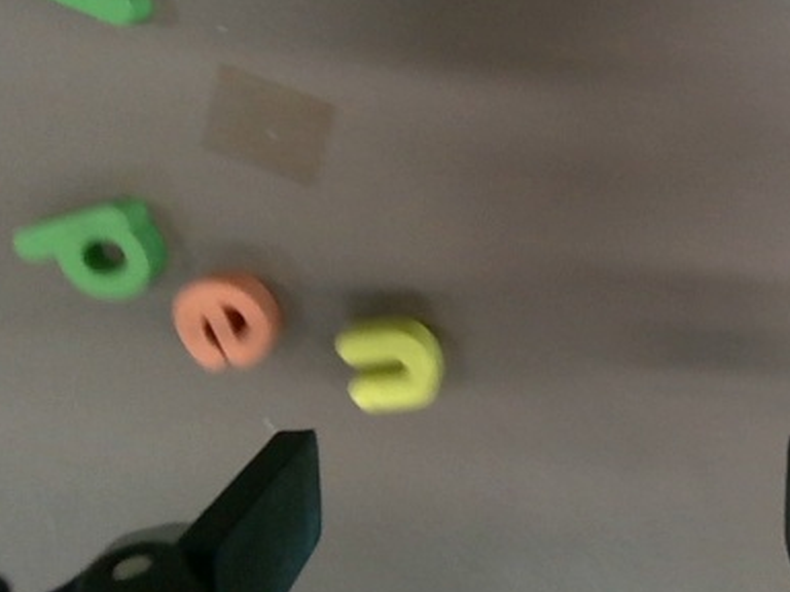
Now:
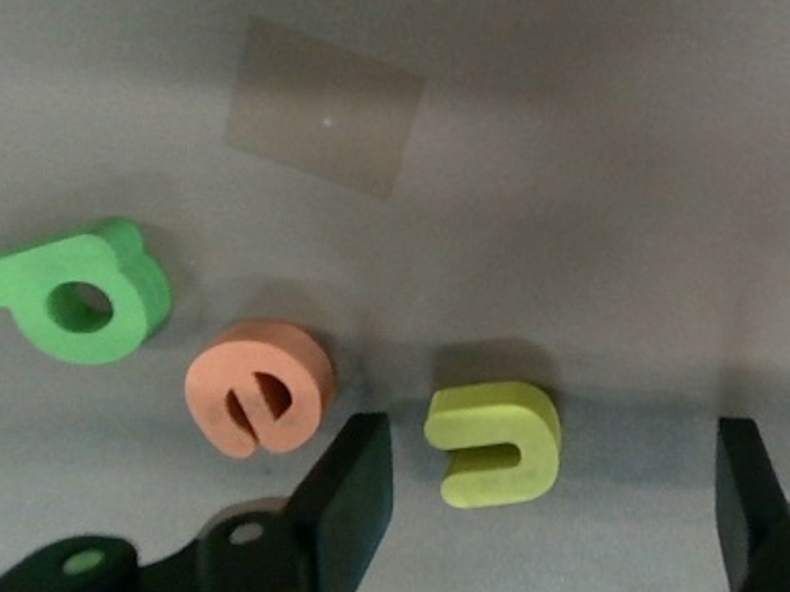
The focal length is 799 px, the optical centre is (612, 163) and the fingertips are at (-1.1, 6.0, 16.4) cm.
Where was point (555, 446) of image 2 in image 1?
[434, 361]
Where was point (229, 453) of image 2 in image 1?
[206, 366]
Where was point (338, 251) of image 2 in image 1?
[279, 222]
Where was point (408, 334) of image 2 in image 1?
[330, 280]
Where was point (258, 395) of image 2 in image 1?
[225, 324]
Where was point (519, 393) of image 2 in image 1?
[404, 325]
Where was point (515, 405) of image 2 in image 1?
[401, 334]
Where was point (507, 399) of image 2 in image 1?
[395, 329]
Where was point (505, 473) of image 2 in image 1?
[397, 382]
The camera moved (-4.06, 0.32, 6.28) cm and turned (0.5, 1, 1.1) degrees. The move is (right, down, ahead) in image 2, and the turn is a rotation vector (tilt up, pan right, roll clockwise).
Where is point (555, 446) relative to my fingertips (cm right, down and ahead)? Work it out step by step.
In image 1: (434, 361)
Lens distortion: small
With the camera's turn undone = (434, 361) rotated by (-0.5, -1, -1.1) degrees = (423, 373)
Shift in x = 423 - 555 = -132 px
Pixels from centre = 423 - 612 = -189 px
Depth = (focal length * move right - pixels from centre * move ahead) / shift = (799 * (-4.06) - (-189) * 6.28) / (-132) = (-3243.94 - (-1186.92)) / (-132) = -2057.02 / (-132) = 15.6 cm
Right of the camera = (x - centre x) * depth / focal length = (555 - 612) * 15.6 / 799 = -1.1 cm
Down from the camera = (y - centre y) * depth / focal length = (446 - 163) * 15.6 / 799 = 5.5 cm
From the fingertips = (right, down, depth) - fingertips = (-1.1, 5.5, 15.6) - (-1.1, 6.0, 16.4) = (0.0, -0.5, -0.8) cm
Between the fingers? yes
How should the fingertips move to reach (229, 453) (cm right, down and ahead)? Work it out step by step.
In image 1: (206, 366)
Lens distortion: small
With the camera's turn undone = (206, 366) rotated by (-0.5, -1, -1.1) degrees = (191, 383)
Shift in y = 383 - 453 = -70 px
Pixels from centre = 383 - 163 = 220 px
Depth = (focal length * move down - pixels from centre * move ahead) / shift = (799 * 0.32 - 220 * 6.28) / (-70) = (255.68 - 1381.6) / (-70) = -1125.92 / (-70) = 16.1 cm
Right of the camera = (x - centre x) * depth / focal length = (229 - 612) * 16.1 / 799 = -7.7 cm
Down from the camera = (y - centre y) * depth / focal length = (453 - 163) * 16.1 / 799 = 5.8 cm
From the fingertips = (right, down, depth) - fingertips = (-7.7, 5.8, 16.1) - (-1.1, 6.0, 16.4) = (-6.6, -0.2, -0.3) cm
Between the fingers? no
